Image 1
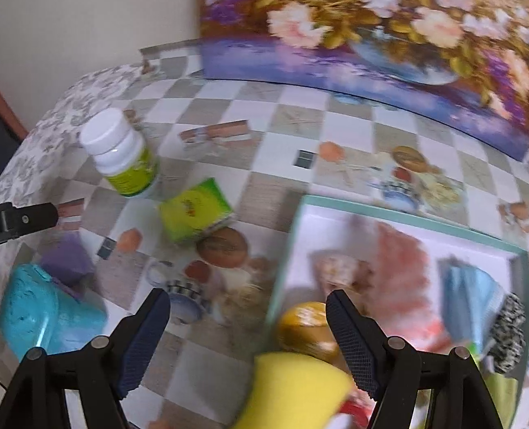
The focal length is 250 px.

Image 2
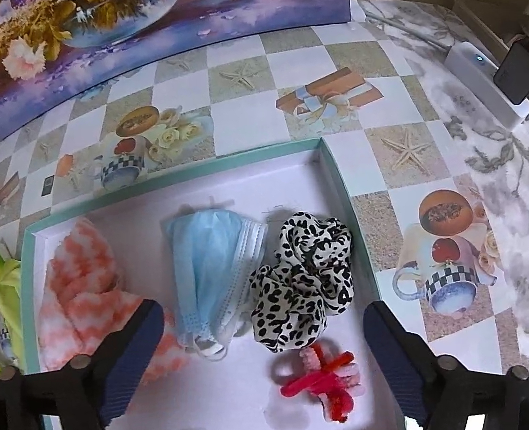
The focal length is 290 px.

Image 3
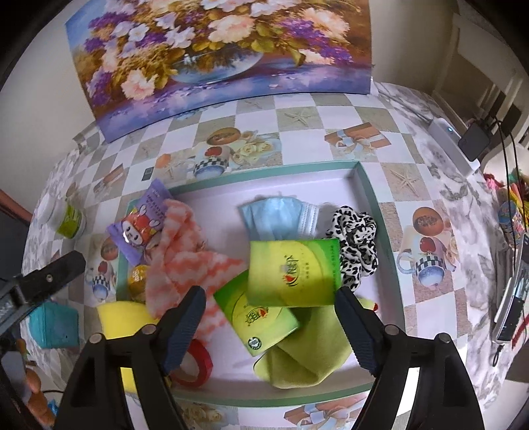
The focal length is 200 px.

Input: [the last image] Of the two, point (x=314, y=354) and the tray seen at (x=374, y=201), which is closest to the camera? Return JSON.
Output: {"result": "point (x=314, y=354)"}
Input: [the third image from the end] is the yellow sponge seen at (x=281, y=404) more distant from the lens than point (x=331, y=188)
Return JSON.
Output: {"result": false}
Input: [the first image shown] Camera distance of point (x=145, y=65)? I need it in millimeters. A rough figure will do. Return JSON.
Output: {"result_mm": 424}
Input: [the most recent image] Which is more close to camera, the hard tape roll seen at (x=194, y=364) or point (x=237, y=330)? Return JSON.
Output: {"result": "point (x=237, y=330)"}
